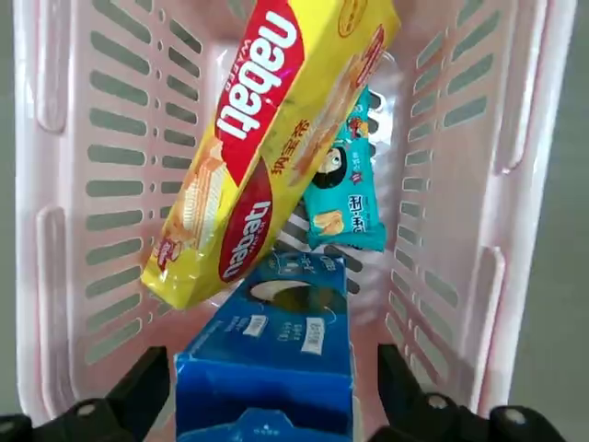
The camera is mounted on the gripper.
- Work out whether the pink basket located at (64, 137) or the blue pack located at (268, 368) is the more distant one. Answer in JSON.
- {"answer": "pink basket"}
- Work out whether point (509, 119) or point (320, 100) is the more distant one. Answer in JSON.
- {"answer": "point (320, 100)"}
- Work out whether point (289, 56) or the teal packet located at (343, 189) is the more distant one. Answer in JSON.
- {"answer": "teal packet located at (343, 189)"}
- Work out whether point (159, 374) or point (70, 265) is the more distant one. Answer in JSON.
- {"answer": "point (70, 265)"}
- Work out whether point (419, 34) or point (68, 363) is the more distant one. Answer in JSON.
- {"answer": "point (419, 34)"}
- How far does the camera sit from the yellow-orange pack located at (268, 137) in centimeters? Answer in JSON.
- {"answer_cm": 17.2}
- How much is the distance from the blue pack located at (268, 368) to the yellow-orange pack located at (268, 137) in centimeters? Answer in JSON.
- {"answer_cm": 10.6}
